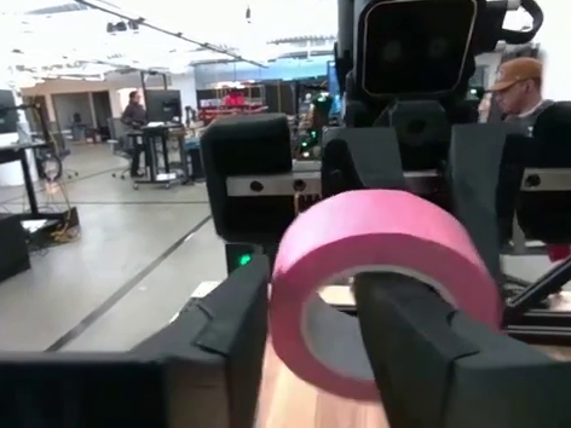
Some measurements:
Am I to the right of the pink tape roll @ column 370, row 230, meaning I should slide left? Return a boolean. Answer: false
